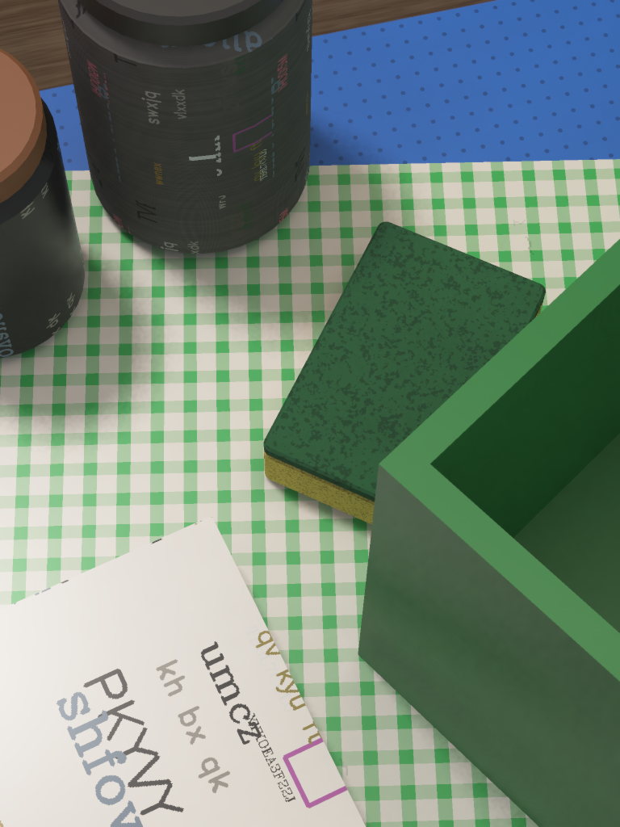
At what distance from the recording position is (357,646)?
644mm

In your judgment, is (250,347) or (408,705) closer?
(408,705)

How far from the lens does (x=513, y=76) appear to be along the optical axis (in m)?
0.751

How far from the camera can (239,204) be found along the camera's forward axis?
0.678 meters

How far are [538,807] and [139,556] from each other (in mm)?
159

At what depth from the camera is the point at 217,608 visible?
615 millimetres

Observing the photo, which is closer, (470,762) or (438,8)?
(470,762)

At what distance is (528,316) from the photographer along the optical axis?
668mm

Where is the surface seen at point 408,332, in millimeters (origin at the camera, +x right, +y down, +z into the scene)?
(36, -30, 665)

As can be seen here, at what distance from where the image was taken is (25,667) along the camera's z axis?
23.84 inches

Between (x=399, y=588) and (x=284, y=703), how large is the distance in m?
0.075

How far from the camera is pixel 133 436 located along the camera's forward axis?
2.224ft

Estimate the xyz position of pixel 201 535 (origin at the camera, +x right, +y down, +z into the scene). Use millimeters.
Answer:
(-38, 42, 626)

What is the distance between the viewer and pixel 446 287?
673mm

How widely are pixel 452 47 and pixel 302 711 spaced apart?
0.303 metres

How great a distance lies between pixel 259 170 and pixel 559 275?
0.423 feet

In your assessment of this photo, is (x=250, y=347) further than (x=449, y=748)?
Yes

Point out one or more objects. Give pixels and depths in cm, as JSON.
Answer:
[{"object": "sponge", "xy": [391, 362], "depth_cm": 66.0}]
